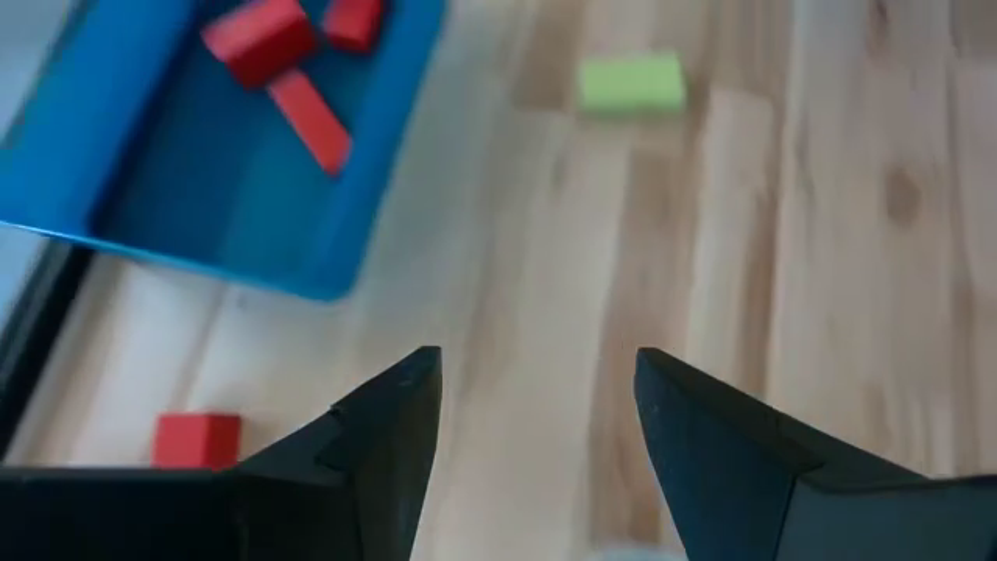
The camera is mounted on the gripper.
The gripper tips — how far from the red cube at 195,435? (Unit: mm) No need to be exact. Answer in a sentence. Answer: Distance from the claw tips to the red cube at 195,435 is estimated at 222 mm.
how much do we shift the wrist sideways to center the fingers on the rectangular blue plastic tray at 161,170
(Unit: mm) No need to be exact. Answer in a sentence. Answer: Centering the tool tip on the rectangular blue plastic tray calls for a sideways translation of 234 mm left.
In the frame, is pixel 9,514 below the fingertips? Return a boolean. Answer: True.
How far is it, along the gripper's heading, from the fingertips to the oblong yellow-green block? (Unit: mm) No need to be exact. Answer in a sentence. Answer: Looking down the gripper's axis, the fingertips are behind the oblong yellow-green block by 232 mm.
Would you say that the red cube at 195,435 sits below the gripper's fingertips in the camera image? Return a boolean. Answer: True.
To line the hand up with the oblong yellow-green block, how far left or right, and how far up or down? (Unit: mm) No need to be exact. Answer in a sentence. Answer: To line the gripper up with the oblong yellow-green block, it should move 66 mm right and 65 mm up.
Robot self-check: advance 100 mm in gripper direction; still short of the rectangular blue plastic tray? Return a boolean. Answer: True
